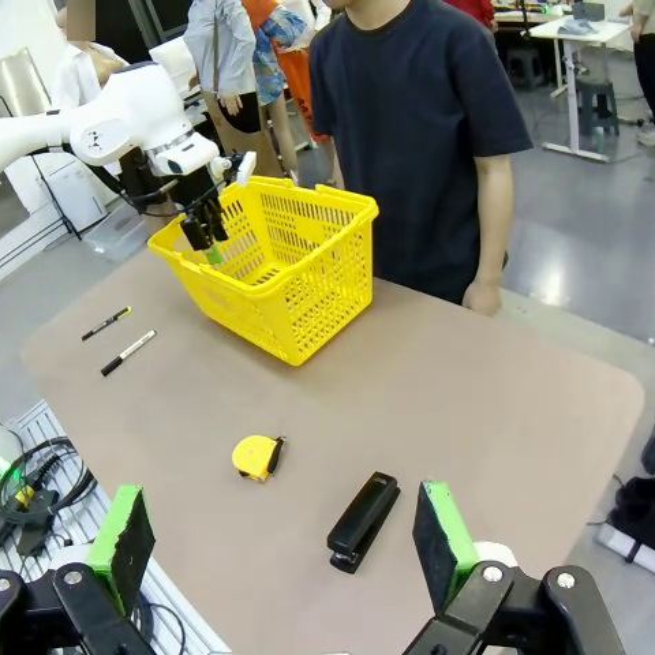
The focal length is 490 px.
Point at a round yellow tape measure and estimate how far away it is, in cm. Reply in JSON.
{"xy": [255, 453], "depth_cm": 65.2}
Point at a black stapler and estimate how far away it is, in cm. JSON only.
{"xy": [352, 535], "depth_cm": 49.9}
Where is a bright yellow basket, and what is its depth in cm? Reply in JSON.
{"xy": [292, 283], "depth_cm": 65.8}
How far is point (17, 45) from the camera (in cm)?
338.7
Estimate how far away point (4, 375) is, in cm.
282.6
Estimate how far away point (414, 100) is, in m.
0.770
